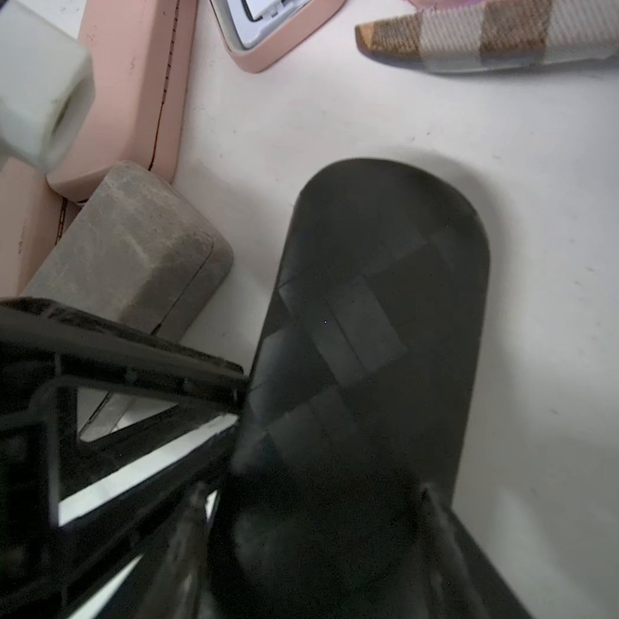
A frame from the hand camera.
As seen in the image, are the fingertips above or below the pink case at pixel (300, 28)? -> In the image, the fingertips are below the pink case at pixel (300, 28).
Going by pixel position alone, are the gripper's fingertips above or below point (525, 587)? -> The gripper's fingertips appear above point (525, 587) in the frame.
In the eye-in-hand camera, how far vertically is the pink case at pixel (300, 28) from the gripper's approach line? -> The end-effector-frame vertical offset from the gripper line to the pink case at pixel (300, 28) comes out to 10.6cm up.
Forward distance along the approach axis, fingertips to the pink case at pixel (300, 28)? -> The along-axis distance from the fingertips to the pink case at pixel (300, 28) works out to 15.8cm.
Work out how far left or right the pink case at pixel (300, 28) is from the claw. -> I need to move sideways to line up with the pink case at pixel (300, 28), and the move is 0.2cm left.
